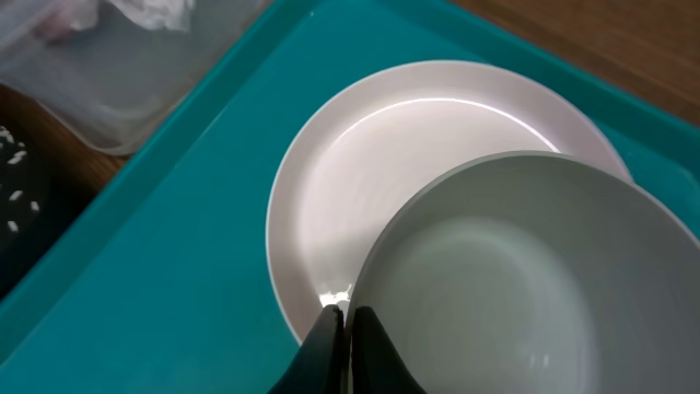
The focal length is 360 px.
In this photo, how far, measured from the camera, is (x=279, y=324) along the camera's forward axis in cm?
19.0

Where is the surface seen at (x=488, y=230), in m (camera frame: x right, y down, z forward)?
(0.054, 0.013, 0.134)

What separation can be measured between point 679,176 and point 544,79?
0.300 ft

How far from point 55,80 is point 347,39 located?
197 millimetres

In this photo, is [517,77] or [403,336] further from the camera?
[517,77]

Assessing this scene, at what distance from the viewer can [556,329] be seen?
13.0 cm

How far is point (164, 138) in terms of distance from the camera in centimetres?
21.1

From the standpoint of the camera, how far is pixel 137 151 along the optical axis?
0.207m

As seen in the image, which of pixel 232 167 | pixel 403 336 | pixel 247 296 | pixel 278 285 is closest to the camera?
pixel 403 336

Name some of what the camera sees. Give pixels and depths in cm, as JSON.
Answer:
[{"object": "large round plate", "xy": [350, 164], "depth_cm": 20.5}, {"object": "teal tray", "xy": [165, 252], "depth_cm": 20.5}, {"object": "smaller round plate", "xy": [525, 275], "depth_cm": 13.3}]

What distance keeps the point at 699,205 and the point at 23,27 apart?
42.1 centimetres

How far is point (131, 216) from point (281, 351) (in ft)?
0.394

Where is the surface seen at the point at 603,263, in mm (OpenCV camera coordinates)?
(91, 24, 125)

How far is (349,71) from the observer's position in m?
0.230

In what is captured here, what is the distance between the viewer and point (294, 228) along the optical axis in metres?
0.191

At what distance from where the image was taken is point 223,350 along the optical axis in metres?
0.188

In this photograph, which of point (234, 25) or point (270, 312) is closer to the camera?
point (270, 312)

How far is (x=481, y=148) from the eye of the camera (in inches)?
8.08
